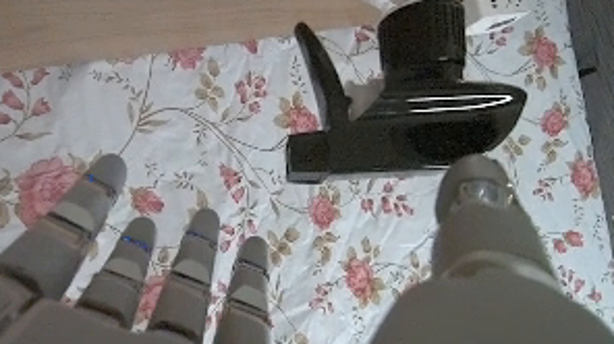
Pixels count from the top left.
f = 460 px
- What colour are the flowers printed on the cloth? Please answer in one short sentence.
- The flowers printed on the cloth are pinkish red.
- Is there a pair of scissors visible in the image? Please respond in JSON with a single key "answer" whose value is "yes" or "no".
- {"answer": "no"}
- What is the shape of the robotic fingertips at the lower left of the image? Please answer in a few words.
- Rounded at the ends
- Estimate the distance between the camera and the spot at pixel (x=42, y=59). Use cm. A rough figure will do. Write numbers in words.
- Fifty centimetres.
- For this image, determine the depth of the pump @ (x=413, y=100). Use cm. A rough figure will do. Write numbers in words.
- Eighteen centimetres.
